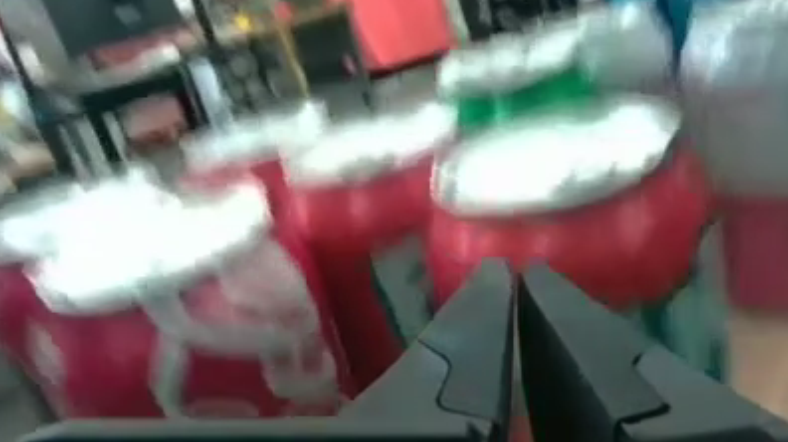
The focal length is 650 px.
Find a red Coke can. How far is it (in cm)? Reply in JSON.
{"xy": [182, 325], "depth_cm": 12.7}
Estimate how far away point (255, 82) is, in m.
3.969
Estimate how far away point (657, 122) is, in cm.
14.6
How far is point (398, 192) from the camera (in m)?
0.167
